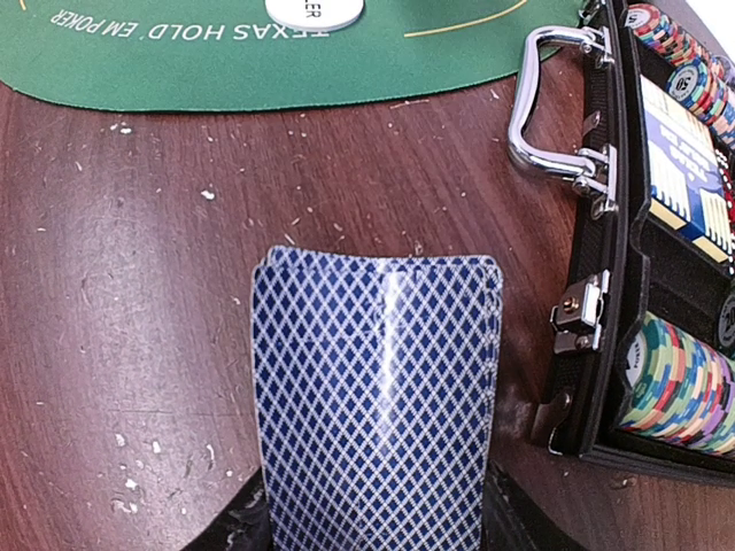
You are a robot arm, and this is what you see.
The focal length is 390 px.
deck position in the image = (380, 379)
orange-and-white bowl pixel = Not visible.
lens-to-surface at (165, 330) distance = 113 mm.
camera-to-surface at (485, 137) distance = 153 mm.
